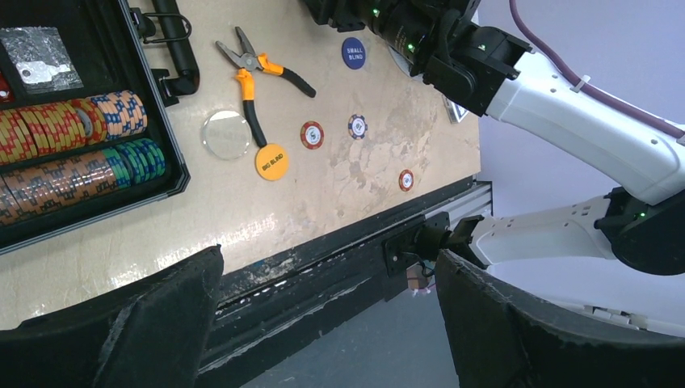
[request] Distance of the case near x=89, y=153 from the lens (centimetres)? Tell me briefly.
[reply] Along the camera's viewing axis, the case near x=89, y=153 is 30.1 cm out.
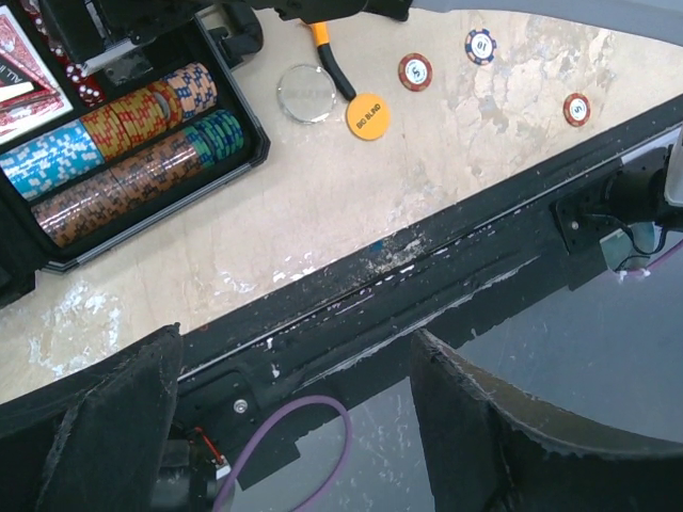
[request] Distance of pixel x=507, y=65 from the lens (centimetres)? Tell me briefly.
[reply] Along the camera's viewing axis, pixel x=507, y=65 is 54.2 cm out.
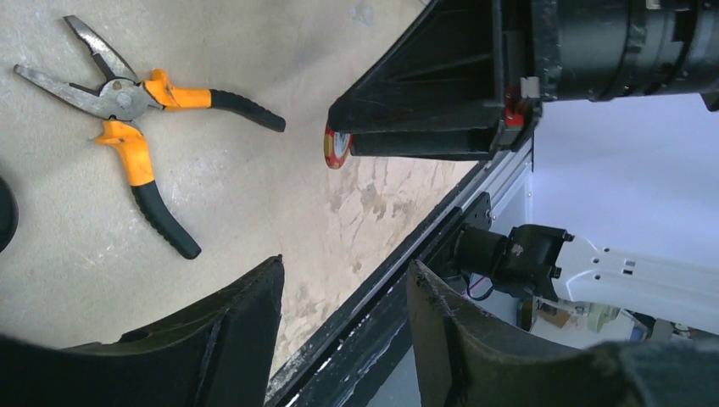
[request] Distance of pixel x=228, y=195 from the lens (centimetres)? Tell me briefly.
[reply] Along the camera's viewing axis, pixel x=228, y=195 is 25.7 cm out.
